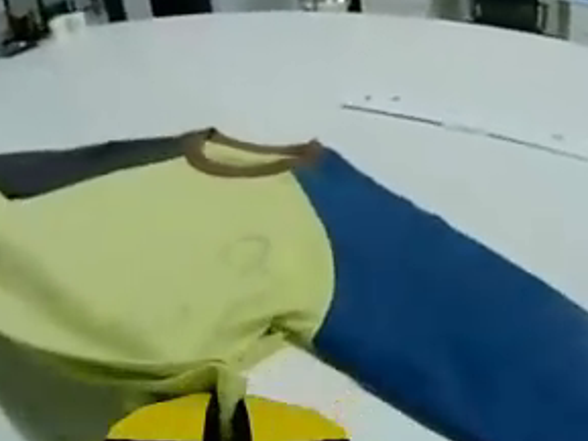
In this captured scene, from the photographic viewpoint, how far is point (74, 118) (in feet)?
1.82

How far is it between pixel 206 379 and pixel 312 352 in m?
0.11

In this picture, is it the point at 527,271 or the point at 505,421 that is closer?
the point at 505,421

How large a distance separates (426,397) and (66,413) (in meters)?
0.18

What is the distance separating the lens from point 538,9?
96.76 inches

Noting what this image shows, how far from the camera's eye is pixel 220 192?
35.5 cm

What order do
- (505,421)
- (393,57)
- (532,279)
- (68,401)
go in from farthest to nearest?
(393,57), (532,279), (68,401), (505,421)

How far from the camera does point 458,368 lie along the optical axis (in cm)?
20.2

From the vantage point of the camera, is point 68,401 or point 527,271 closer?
point 68,401

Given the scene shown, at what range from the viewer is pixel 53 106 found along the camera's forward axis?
62.0cm

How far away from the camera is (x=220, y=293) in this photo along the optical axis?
0.850 feet

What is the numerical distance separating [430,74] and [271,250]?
1.395ft

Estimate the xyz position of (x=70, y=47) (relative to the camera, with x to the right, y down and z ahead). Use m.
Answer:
(-0.665, -0.530, 1.105)

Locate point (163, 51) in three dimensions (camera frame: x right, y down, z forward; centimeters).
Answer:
(-26.6, -35.7, 82.7)

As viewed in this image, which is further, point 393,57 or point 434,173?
point 393,57

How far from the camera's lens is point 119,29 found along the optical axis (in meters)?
1.24

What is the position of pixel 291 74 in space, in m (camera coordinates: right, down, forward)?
(0.001, -0.213, 0.604)

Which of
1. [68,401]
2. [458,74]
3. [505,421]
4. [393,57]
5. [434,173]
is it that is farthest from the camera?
[393,57]

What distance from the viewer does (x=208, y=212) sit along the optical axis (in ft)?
1.09

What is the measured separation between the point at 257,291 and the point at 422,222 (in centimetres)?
13.0

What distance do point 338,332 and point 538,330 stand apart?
0.12 m

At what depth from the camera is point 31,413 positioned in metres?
0.19

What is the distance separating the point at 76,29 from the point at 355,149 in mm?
1488
